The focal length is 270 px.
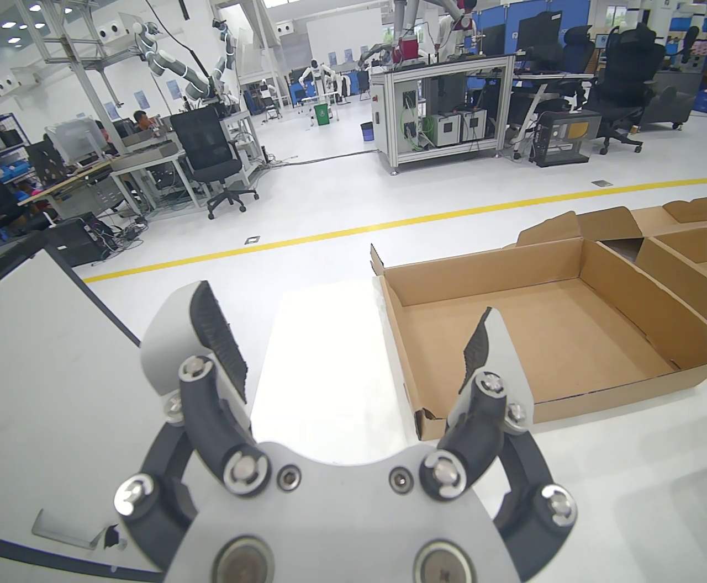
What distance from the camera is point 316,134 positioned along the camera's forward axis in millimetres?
5004

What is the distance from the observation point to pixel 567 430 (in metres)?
0.248

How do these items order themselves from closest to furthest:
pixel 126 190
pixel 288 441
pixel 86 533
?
pixel 288 441, pixel 86 533, pixel 126 190

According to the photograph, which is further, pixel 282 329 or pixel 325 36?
pixel 325 36

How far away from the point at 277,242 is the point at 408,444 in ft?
6.870

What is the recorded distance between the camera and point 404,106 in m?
2.638

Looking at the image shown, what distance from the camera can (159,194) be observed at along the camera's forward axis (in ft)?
11.671

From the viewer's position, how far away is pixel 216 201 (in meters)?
2.962

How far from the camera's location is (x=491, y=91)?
2750mm

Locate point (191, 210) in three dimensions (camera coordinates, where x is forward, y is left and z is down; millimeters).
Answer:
(3154, 1858, -1041)

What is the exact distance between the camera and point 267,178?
361.7cm

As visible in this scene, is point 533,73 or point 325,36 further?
point 325,36

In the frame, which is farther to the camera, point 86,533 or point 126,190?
point 126,190

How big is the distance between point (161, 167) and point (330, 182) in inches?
90.29

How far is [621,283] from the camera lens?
0.328 meters

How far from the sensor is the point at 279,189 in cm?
319.1

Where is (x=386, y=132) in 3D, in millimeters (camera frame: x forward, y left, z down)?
(2738, -447, -1716)

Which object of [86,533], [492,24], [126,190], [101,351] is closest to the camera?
[86,533]

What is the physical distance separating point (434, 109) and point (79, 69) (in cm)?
401.8

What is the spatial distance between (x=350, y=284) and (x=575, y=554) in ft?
1.400

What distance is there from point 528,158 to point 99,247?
452.3cm

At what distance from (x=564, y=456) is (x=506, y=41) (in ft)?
13.353

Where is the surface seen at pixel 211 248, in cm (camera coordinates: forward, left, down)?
(230.5, 117.6, -41.3)
